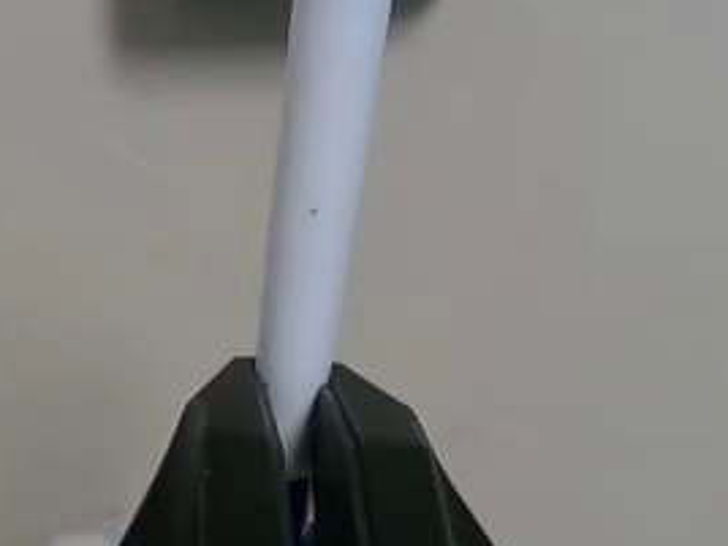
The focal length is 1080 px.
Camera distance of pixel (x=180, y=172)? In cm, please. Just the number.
23.3
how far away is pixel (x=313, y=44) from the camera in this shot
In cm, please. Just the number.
11.2
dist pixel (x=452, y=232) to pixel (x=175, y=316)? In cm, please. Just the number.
6.3
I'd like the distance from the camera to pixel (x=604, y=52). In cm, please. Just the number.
23.8
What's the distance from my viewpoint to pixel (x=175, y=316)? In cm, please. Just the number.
23.4
